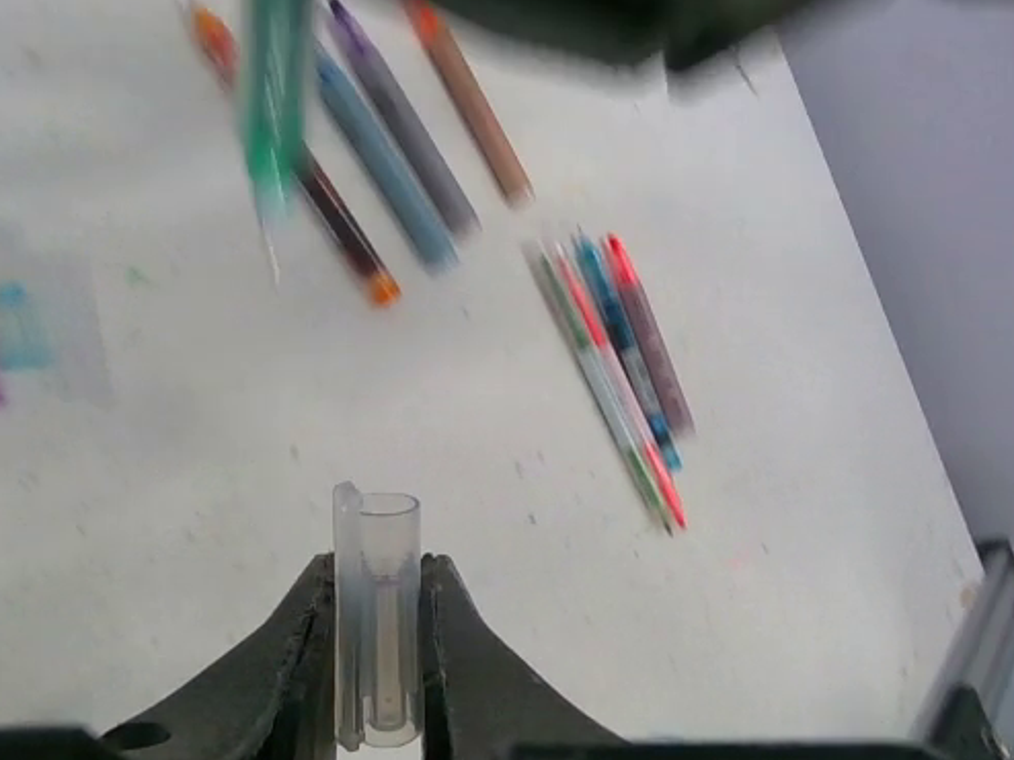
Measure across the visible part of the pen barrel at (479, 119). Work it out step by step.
Physical size ≈ 7.8 cm
Opposite edges: (435, 35), (523, 200)
Size in pixels = √((523 - 435)² + (200 - 35)²) = 187 px
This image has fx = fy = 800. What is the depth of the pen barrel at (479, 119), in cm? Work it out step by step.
Depth = focal length · physical size / size in pixels = 800 · 7.8 / 187 = 33.4 cm
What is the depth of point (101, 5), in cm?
24.4
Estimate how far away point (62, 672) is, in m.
0.20
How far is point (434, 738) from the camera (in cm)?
7.3
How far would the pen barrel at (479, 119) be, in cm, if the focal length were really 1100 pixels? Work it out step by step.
Depth = focal length · physical size / size in pixels = 1100 · 7.8 / 187 = 45.9 cm
